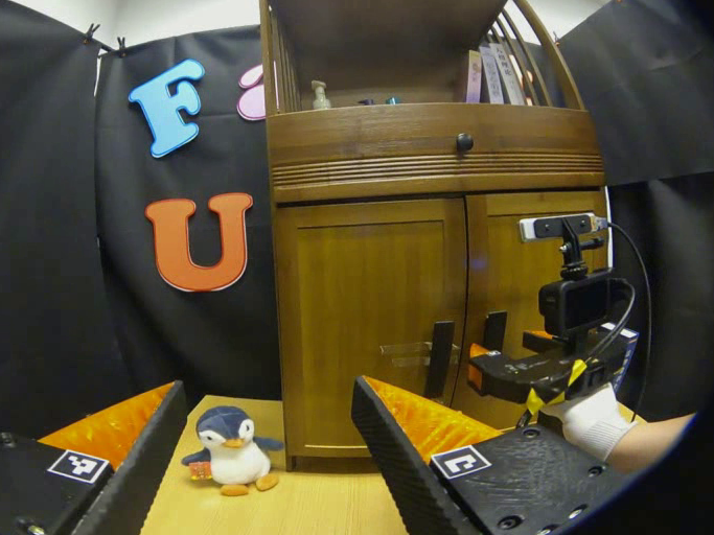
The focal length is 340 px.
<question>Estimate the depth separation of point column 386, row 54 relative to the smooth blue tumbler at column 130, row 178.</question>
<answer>There isn't a smooth blue tumbler in this view.</answer>
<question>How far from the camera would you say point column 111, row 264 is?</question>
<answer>Approx. 850 mm</answer>
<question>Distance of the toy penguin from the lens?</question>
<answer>Approx. 501 mm</answer>
